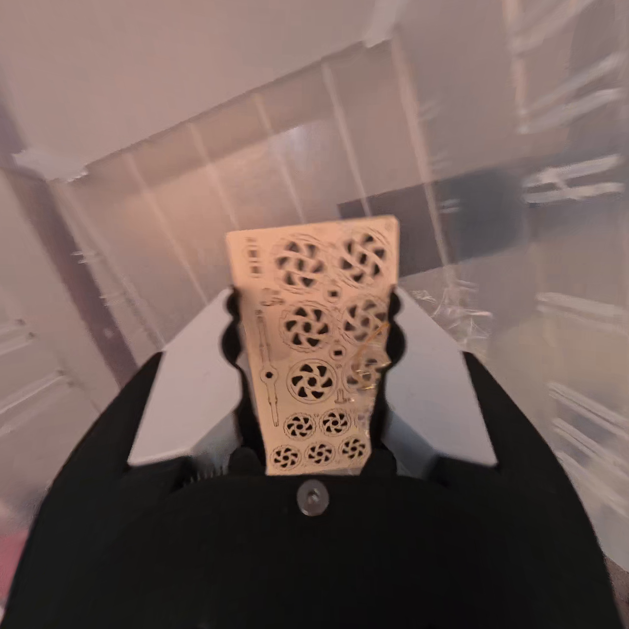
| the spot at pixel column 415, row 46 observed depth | 119 mm |
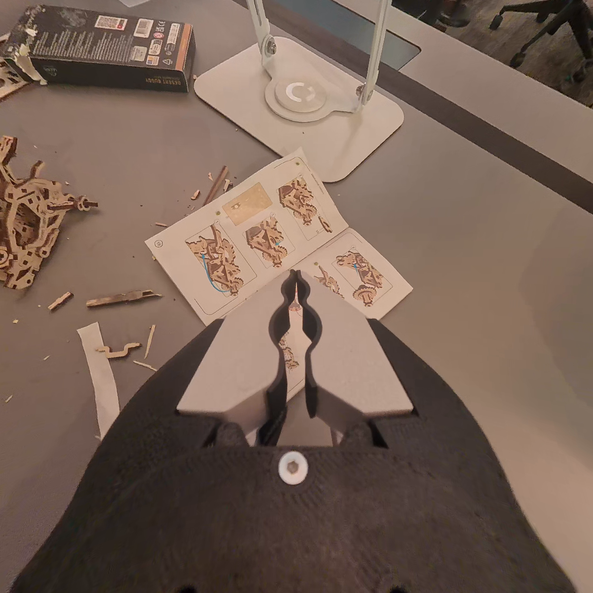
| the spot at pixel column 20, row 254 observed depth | 195 mm |
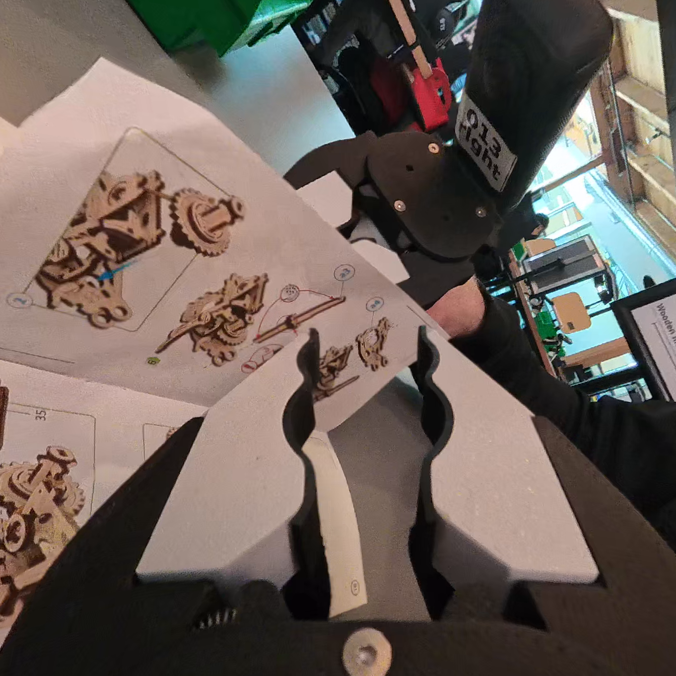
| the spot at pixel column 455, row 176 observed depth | 206 mm |
